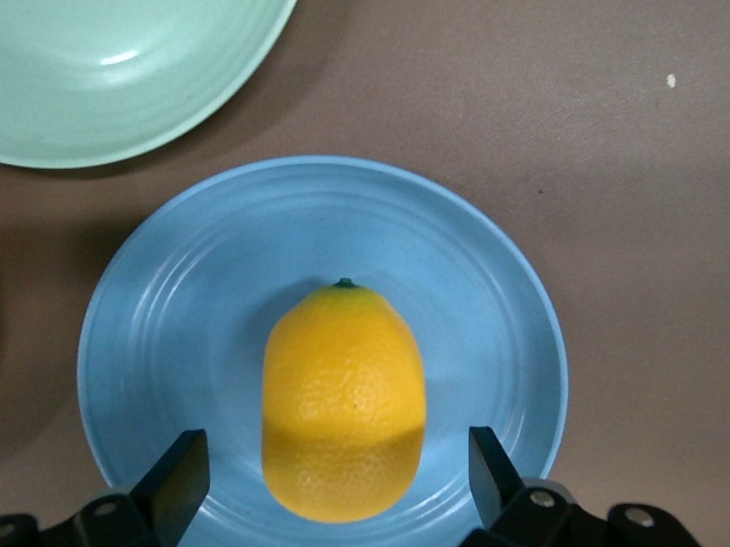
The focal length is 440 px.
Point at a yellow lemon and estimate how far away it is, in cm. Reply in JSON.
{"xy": [342, 393], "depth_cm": 13.7}
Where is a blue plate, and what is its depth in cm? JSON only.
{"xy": [160, 331], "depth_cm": 18.2}
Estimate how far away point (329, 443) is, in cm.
13.6
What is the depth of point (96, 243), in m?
0.187
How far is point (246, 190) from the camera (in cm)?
16.6
